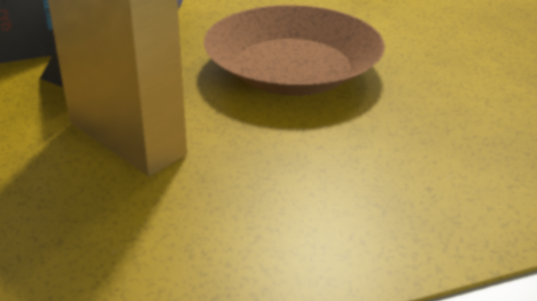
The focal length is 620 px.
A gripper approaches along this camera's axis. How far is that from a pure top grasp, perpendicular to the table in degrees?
54 deg
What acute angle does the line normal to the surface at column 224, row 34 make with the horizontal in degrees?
47 deg
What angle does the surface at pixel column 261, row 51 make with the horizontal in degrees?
0 deg
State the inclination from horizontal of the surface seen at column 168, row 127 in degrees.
90 deg
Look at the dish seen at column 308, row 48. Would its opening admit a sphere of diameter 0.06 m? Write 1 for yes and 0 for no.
1
